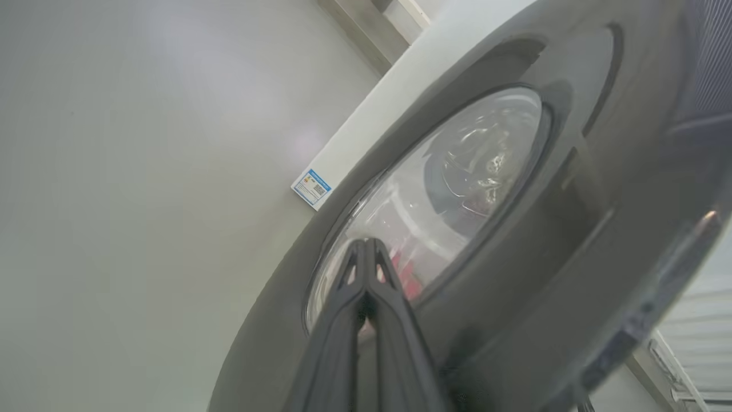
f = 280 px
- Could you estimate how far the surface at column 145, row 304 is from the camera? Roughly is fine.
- 0.51 meters
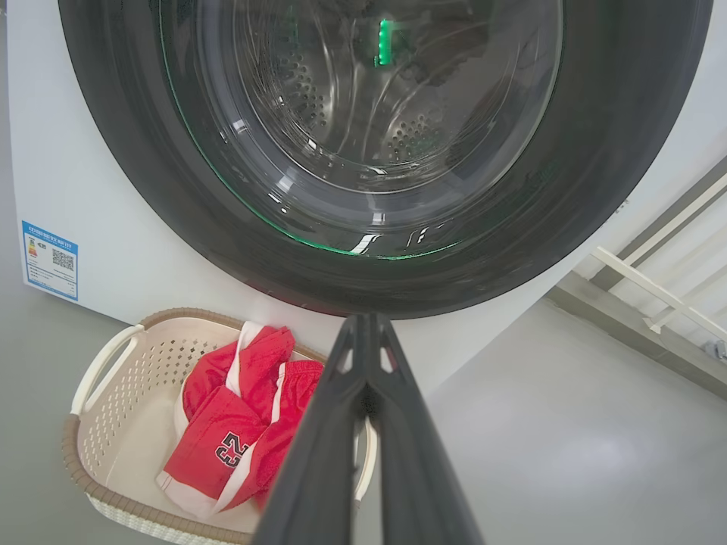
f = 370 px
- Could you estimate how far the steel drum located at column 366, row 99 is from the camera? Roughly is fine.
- 0.38 meters
